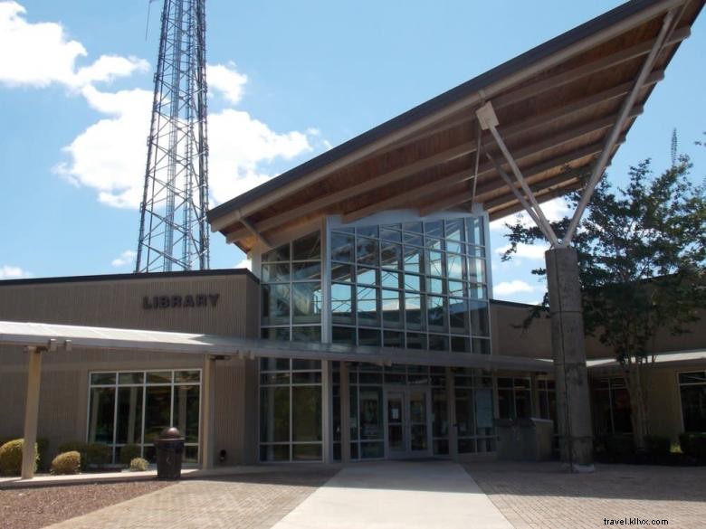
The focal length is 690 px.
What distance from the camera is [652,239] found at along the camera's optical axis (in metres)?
20.2

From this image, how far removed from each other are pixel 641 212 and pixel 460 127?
635cm

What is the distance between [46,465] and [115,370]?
3.13 metres

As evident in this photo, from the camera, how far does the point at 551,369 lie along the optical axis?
22.9 m

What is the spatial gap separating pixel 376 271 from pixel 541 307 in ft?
17.3

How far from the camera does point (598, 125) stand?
1988 centimetres

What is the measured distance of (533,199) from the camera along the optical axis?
1738 cm

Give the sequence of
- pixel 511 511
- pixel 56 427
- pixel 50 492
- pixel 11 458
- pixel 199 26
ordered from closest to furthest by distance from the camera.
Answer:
pixel 511 511 < pixel 50 492 < pixel 11 458 < pixel 56 427 < pixel 199 26

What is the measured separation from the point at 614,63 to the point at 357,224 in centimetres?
862

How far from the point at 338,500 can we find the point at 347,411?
7.83 metres

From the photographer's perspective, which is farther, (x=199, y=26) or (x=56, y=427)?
(x=199, y=26)

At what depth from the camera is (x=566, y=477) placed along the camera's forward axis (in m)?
14.4

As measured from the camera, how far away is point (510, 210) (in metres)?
26.3

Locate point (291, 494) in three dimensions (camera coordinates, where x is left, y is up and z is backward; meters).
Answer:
(1.10, -4.15, -12.38)

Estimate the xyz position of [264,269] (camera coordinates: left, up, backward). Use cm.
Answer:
(277, -17, -2152)

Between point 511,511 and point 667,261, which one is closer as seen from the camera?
point 511,511

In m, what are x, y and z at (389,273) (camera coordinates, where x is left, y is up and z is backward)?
(-1.16, -0.29, -21.67)

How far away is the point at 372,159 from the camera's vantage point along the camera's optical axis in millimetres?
18453

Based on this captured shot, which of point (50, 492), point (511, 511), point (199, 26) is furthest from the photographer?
point (199, 26)

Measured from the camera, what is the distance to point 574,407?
627 inches

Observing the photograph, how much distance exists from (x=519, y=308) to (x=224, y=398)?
12.0 meters

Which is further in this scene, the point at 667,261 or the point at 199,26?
the point at 199,26

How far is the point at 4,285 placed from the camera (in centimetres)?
2067
